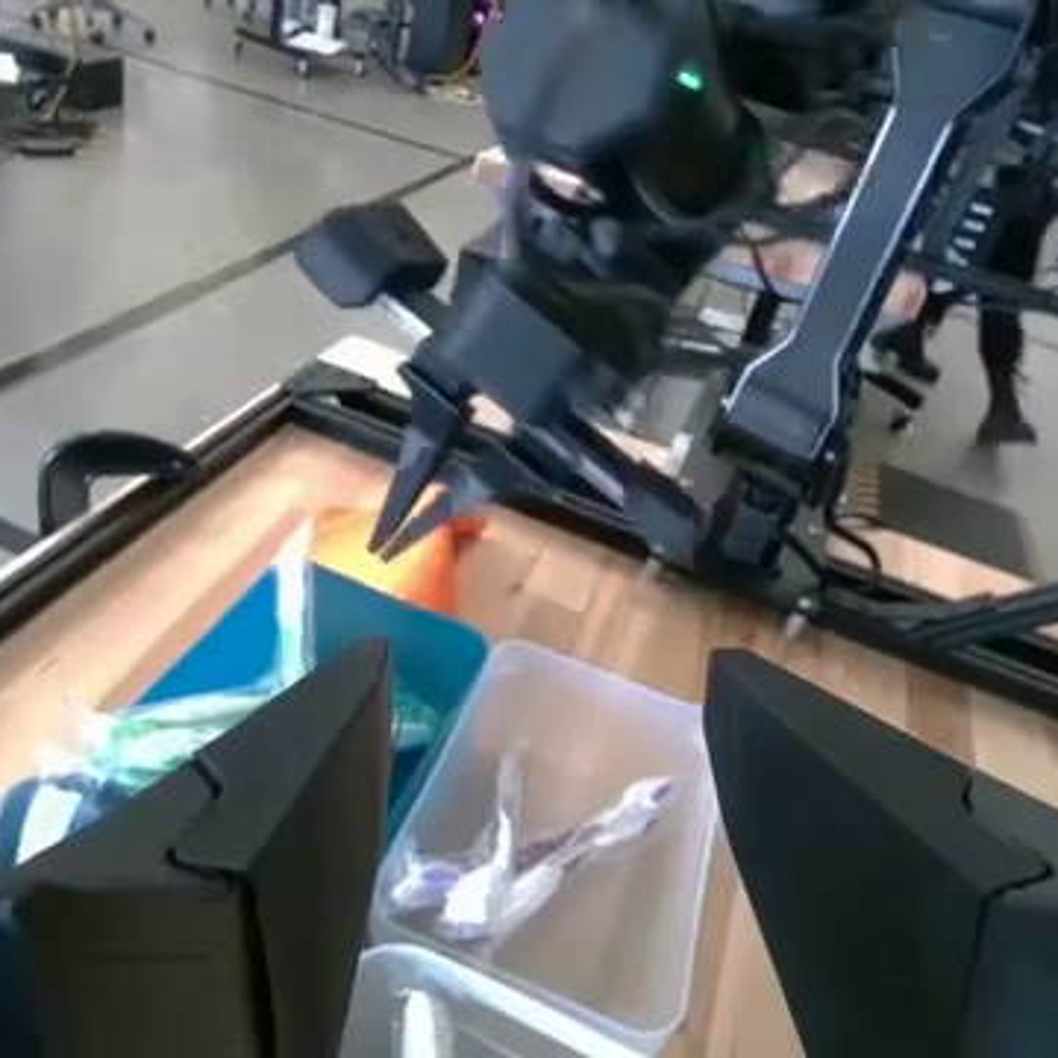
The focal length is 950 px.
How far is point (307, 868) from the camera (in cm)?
6.9
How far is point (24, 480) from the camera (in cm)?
206.0
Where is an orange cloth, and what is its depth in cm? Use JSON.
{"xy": [430, 583], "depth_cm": 55.5}
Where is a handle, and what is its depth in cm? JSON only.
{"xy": [110, 454], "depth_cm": 62.0}
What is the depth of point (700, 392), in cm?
267.4
